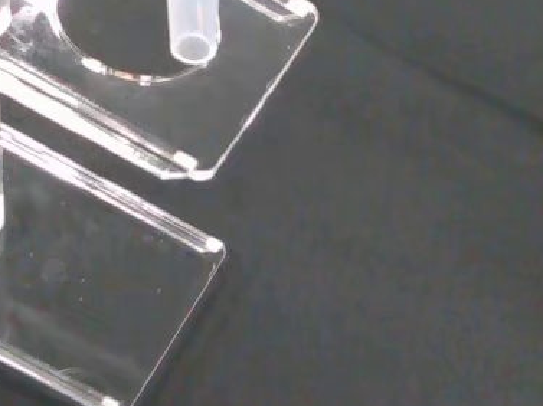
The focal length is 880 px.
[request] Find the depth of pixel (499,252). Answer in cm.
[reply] 47.7
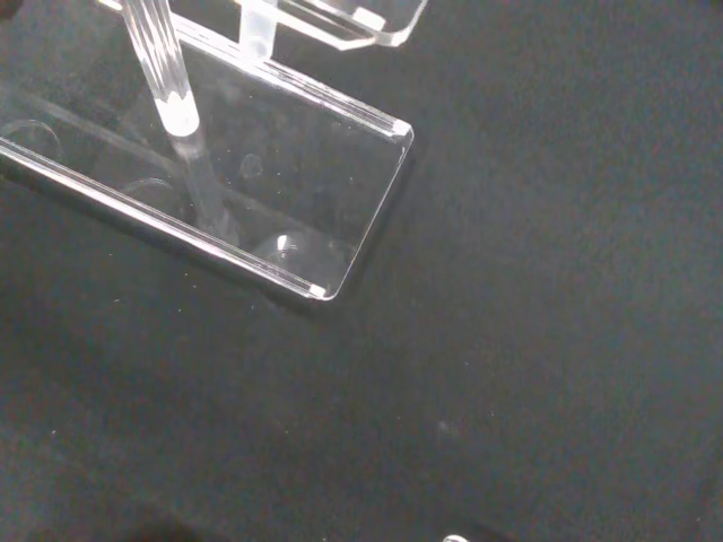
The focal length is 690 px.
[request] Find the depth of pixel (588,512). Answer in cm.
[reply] 29.8
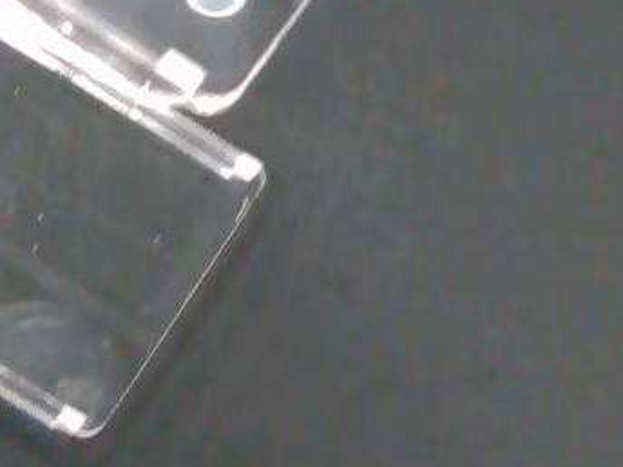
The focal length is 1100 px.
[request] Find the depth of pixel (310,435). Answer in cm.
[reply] 34.0
